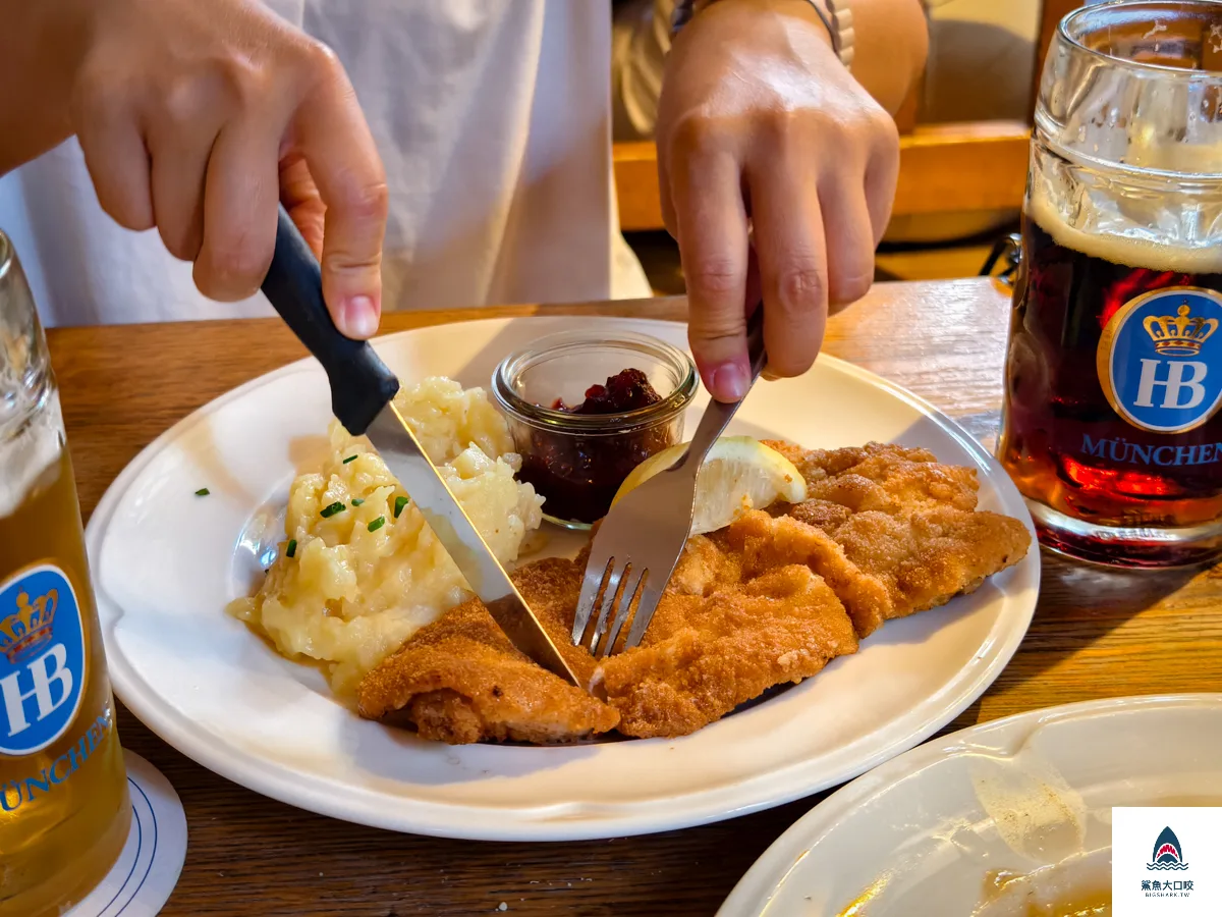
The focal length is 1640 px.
The longest measurement of the lemon wedge is around 6.3 centimetres.
Side to side, the width of the small glass bowl is about 7.1 centimetres.
Measured in 3D, the distance from the table knife at column 395, row 441 to the white ceramic plate at column 505, row 788 is 10.6 centimetres.
Lengthwise, the fried cutlet crust at column 715, row 609 comes in at around 21.1 centimetres.
